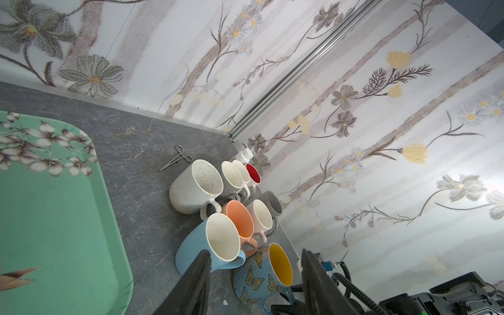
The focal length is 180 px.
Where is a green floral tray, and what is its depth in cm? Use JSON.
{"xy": [65, 270], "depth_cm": 21.5}
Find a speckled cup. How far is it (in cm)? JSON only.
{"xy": [197, 187], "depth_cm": 35.3}
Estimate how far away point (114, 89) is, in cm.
43.2
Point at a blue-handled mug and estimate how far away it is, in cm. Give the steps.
Pixel: (214, 236)
Opposite edges: (178, 248), (239, 238)
Apparent span = √((239 − 178)² + (248 − 238)²) = 62 px
Physical span ≈ 11.1 cm
Depth = focal length × physical span / apparent span = 180 × 11.1 / 62 = 32.2 cm
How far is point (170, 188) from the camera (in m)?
0.390
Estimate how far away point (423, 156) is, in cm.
64.6
